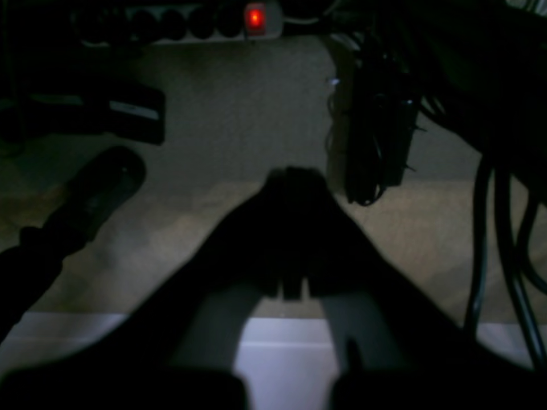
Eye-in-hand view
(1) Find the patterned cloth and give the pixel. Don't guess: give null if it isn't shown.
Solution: null
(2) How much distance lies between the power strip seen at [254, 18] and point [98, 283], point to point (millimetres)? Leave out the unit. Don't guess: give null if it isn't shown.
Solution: 952
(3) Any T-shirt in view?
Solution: No
